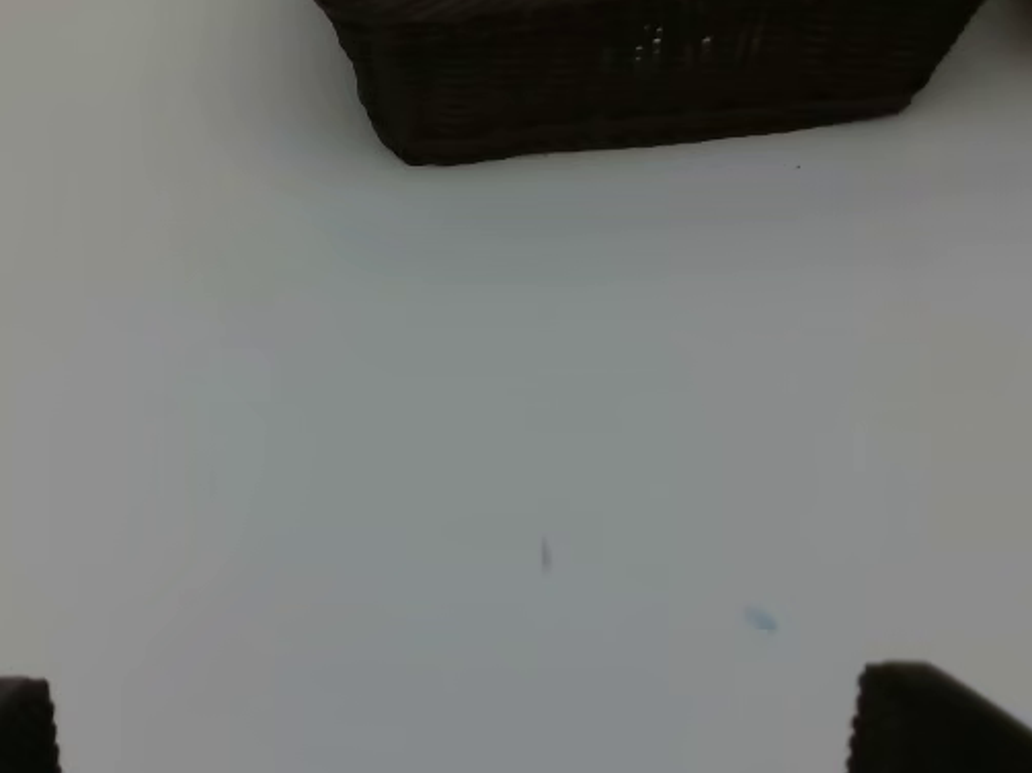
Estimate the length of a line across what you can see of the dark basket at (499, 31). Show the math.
Physical size: about 25.1 cm
Edge pixels: (339, 35), (957, 35)
Size in the image = 957 - 339 = 618 px
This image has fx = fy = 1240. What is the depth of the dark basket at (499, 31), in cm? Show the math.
Distance = focal length * physical size / size in the image = 1240 * 25.1 / 618 = 50.4 cm
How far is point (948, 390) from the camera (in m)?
0.47
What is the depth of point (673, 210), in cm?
52.4
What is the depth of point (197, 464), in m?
0.45
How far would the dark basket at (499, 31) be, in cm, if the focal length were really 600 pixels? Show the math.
Distance = focal length * physical size / size in the image = 600 * 25.1 / 618 = 24.4 cm
